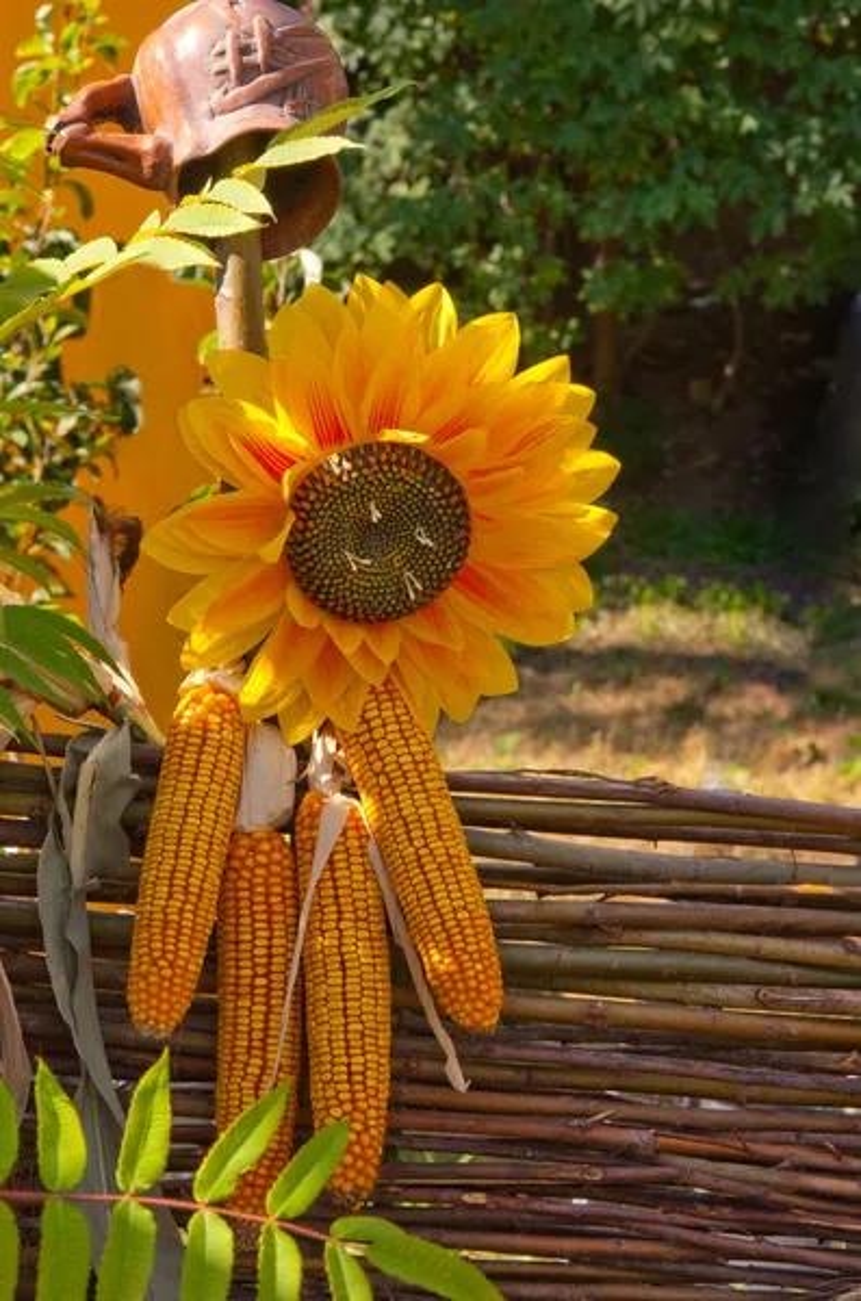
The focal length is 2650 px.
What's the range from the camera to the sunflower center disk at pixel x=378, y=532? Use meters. 1.286
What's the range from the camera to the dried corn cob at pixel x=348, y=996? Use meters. 1.246
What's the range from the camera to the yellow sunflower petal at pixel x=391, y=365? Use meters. 1.280
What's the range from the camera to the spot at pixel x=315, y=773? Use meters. 1.300
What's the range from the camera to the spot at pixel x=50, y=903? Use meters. 1.274
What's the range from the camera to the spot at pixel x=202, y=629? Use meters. 1.301
